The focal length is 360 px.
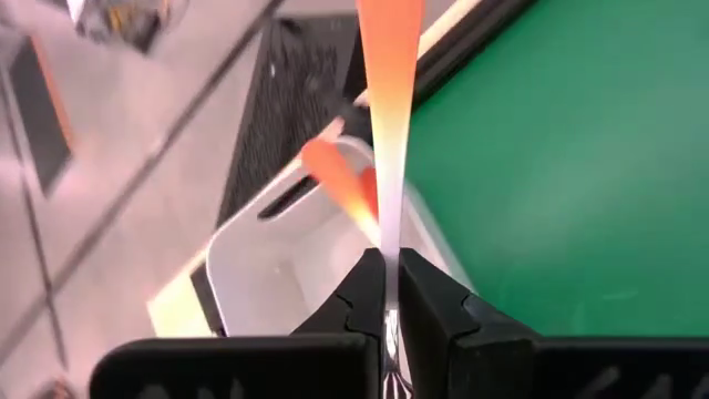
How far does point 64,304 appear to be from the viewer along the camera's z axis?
2.219 metres

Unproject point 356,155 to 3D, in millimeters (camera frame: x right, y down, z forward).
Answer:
(-1, -26, 200)

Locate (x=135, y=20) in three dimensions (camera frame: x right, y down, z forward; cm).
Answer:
(-137.0, -112.5, 218.6)

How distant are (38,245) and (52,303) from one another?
48.9cm

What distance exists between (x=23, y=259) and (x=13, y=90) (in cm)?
147.3

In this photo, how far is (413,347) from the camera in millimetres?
82

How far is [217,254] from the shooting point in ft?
0.794

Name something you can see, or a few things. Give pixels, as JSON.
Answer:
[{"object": "orange-handled fork", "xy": [387, 100]}]

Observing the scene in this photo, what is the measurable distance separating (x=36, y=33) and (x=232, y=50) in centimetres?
241.0

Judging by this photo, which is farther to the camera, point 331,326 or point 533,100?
point 533,100

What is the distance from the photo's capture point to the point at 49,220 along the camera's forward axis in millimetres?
2455

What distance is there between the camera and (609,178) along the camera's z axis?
205 millimetres

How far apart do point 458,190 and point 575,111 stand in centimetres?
8.5

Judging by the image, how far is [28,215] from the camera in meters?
2.625

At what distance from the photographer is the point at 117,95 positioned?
219.3 cm

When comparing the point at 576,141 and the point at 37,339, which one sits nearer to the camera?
the point at 576,141

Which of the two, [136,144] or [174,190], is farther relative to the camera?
[136,144]

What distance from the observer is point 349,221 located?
11.26 inches
